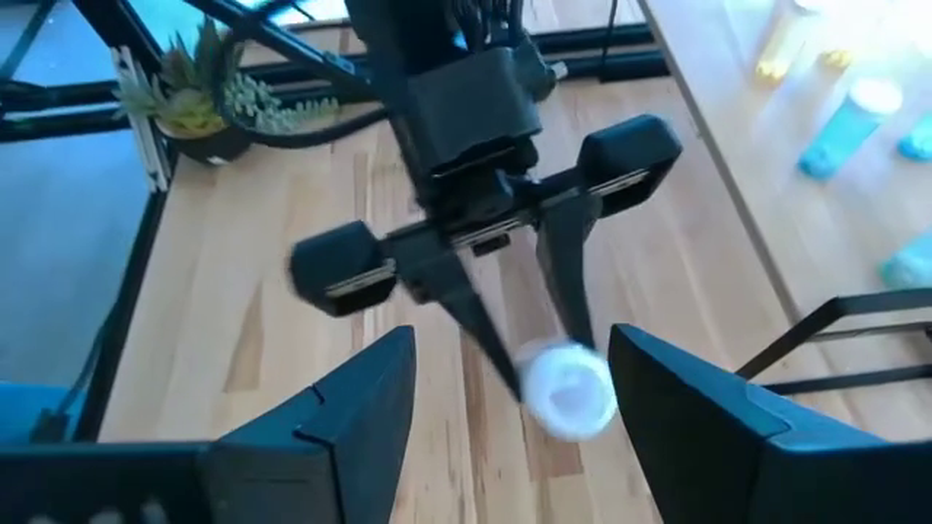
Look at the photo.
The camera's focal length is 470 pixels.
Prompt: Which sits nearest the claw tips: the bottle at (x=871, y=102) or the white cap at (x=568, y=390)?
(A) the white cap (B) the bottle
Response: A

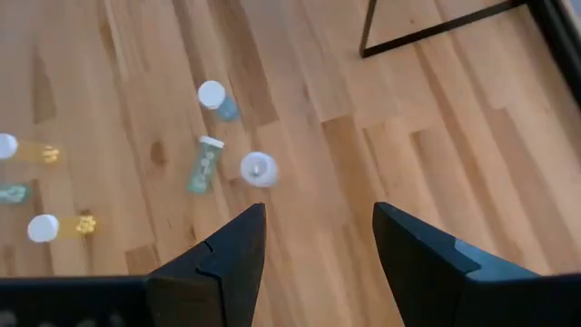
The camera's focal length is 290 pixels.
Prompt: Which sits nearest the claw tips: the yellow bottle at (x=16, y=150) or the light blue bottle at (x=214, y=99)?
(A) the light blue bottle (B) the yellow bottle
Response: A

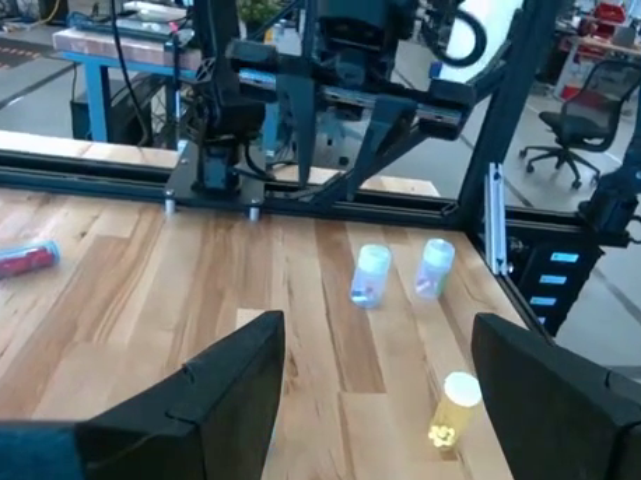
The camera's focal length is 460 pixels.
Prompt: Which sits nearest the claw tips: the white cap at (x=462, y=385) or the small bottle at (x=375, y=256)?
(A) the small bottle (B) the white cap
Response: B

